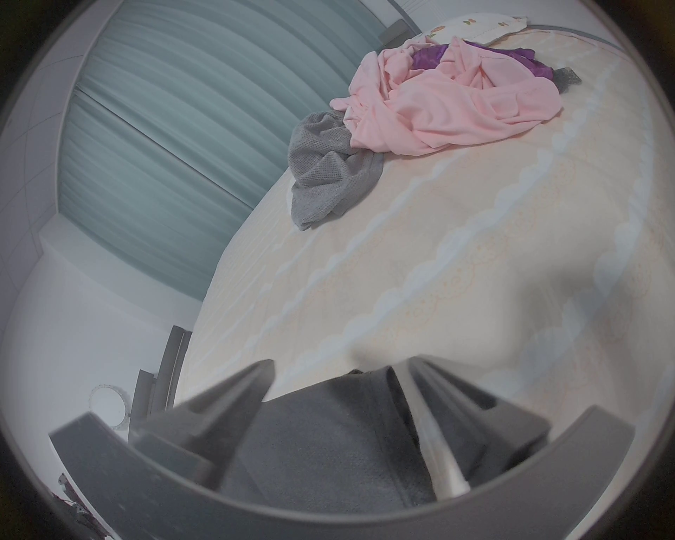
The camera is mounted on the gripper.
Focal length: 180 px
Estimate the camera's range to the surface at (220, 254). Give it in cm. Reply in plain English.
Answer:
The estimated depth of the surface at (220, 254) from the camera is 168.0 cm.
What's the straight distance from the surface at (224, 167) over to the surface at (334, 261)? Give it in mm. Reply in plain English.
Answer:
Straight-line distance, the surface at (224, 167) to the surface at (334, 261): 1483 mm.
